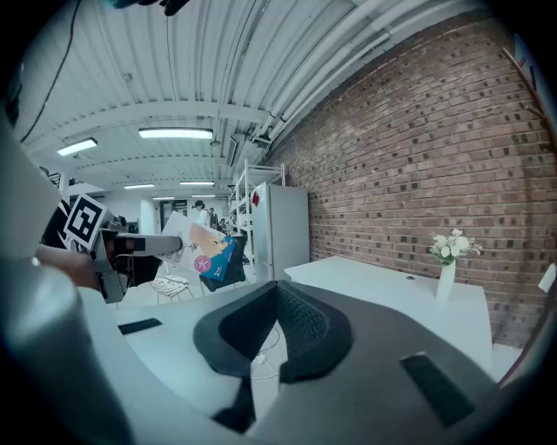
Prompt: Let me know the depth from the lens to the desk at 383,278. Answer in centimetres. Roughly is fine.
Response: About 68 centimetres.

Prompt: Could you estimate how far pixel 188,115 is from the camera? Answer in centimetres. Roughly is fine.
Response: About 140 centimetres.

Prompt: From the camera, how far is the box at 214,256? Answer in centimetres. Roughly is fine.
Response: About 23 centimetres.

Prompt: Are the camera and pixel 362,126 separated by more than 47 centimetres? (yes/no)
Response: Yes.

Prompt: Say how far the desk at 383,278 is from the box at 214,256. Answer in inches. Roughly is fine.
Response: About 38 inches.

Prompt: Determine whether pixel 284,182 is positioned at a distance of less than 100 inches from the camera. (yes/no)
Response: Yes.

